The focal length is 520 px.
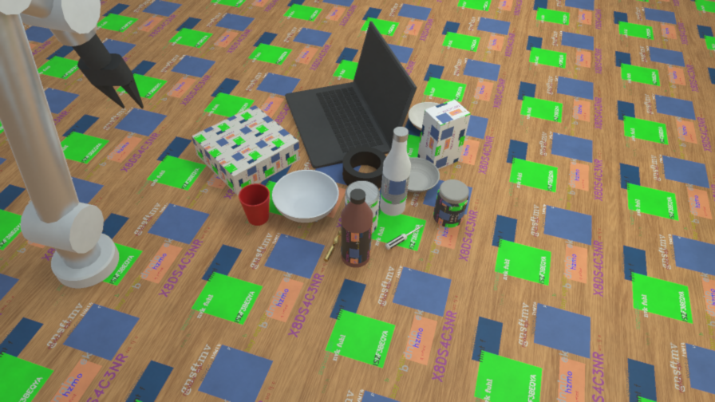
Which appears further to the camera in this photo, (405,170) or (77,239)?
(405,170)

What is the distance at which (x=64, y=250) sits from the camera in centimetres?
99.8

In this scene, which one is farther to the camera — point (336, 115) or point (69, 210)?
point (336, 115)

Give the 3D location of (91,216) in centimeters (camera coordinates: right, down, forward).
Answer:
(-51.1, 3.0, 99.2)

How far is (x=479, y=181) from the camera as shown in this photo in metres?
1.29

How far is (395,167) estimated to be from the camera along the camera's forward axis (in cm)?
109.8

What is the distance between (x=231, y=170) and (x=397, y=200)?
389 mm

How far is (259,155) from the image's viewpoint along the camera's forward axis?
123.8 centimetres

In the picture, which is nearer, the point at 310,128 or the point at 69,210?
the point at 69,210

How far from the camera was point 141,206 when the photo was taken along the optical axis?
3.959 feet

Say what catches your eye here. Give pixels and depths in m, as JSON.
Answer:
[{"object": "bowl", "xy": [422, 175], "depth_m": 1.293}, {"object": "jar", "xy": [451, 203], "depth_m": 1.126}, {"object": "bottle", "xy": [356, 230], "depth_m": 1.013}]

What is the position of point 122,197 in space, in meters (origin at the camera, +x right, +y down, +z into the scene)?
(-0.557, -0.009, 1.224)

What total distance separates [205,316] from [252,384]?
176 millimetres

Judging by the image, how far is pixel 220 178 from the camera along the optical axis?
4.167 ft

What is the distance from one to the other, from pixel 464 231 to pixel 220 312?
0.56 metres

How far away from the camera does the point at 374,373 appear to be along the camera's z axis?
3.115ft

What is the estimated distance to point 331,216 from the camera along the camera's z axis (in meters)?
1.20

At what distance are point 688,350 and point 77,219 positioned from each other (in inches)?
46.59
